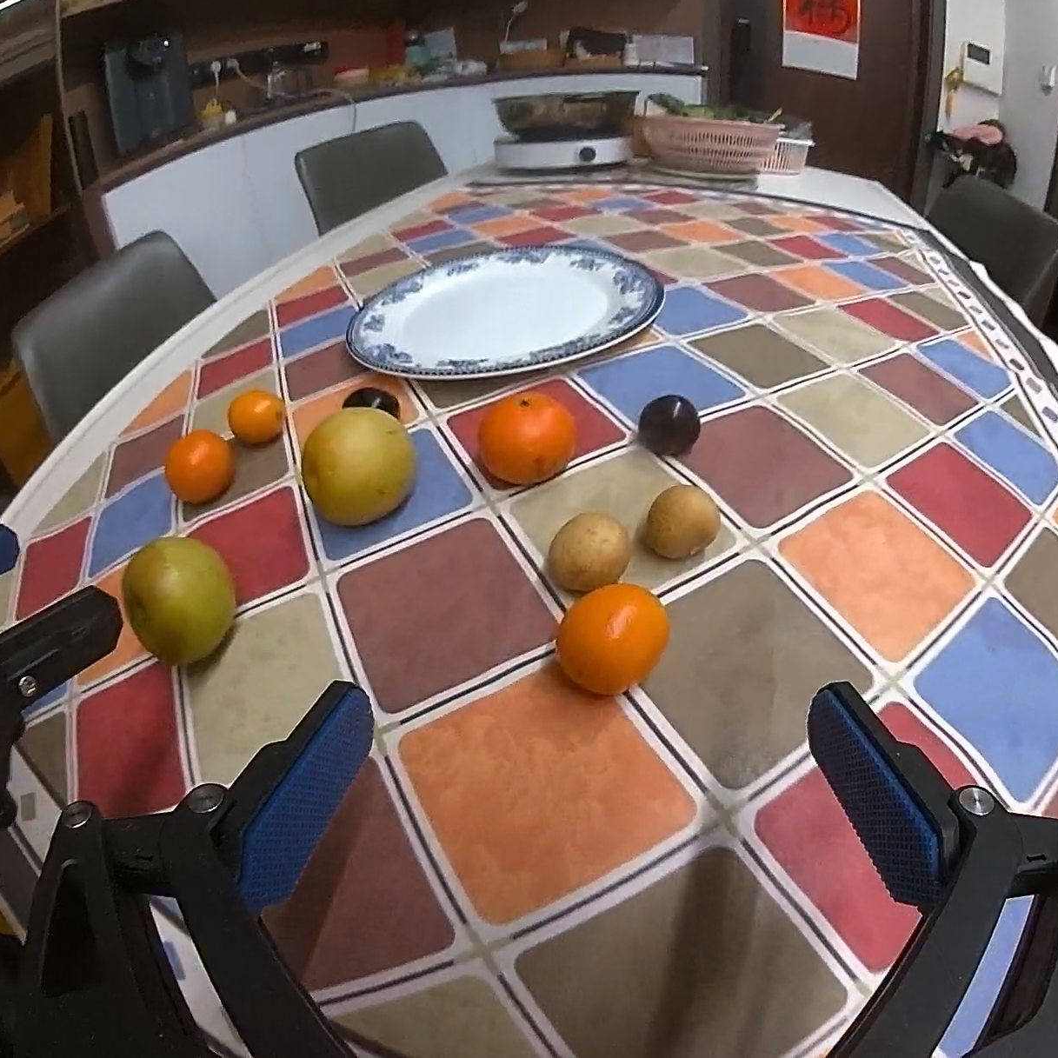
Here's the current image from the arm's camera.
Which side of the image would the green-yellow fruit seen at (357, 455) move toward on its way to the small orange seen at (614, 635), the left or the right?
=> right
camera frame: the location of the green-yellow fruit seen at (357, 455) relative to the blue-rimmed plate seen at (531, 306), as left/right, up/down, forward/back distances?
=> left 4.7 cm, down 12.6 cm, back 16.1 cm
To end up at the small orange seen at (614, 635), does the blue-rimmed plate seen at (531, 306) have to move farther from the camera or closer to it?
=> closer
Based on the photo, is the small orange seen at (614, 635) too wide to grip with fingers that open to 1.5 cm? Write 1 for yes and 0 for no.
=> 1
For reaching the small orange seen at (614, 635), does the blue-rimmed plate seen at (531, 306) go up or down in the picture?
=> down
